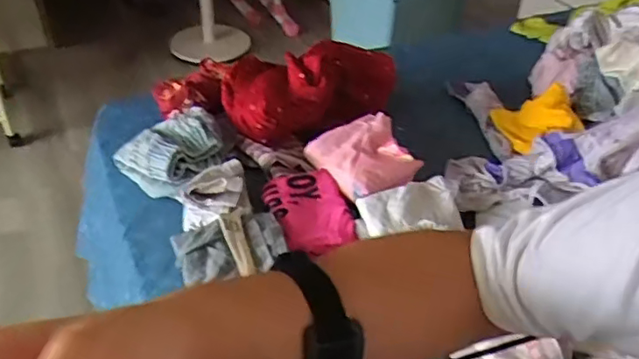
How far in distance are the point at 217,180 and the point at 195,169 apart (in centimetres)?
6.6

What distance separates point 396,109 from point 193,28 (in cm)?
167.8

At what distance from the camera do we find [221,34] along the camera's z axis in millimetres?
2264

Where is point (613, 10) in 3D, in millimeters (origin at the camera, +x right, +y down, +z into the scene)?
(604, -348, 1196)

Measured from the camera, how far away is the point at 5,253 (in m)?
1.46

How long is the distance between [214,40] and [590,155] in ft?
5.72

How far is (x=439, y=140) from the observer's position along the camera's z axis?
38.35 inches

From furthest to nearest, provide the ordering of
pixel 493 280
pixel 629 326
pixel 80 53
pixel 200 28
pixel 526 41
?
1. pixel 200 28
2. pixel 80 53
3. pixel 526 41
4. pixel 493 280
5. pixel 629 326

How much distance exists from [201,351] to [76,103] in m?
1.87

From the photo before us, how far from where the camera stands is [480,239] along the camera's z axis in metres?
0.36

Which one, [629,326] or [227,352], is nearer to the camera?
[227,352]

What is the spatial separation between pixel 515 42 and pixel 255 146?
0.75m

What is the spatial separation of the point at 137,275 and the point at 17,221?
89.6 centimetres

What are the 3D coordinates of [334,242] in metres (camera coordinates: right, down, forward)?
(0.020, 0.082, 0.754)

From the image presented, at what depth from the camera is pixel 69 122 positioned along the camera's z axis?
1964 millimetres

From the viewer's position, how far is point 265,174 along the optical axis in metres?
0.88

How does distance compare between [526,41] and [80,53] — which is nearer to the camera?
[526,41]

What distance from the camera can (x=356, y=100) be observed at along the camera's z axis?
41.10 inches

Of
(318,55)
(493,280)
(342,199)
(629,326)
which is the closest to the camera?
(629,326)

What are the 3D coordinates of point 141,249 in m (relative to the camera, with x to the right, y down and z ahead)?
(-0.243, 0.096, 0.792)

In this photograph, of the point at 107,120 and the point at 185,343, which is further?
the point at 107,120

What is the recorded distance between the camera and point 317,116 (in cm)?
90.2

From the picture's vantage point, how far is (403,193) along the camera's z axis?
788 millimetres
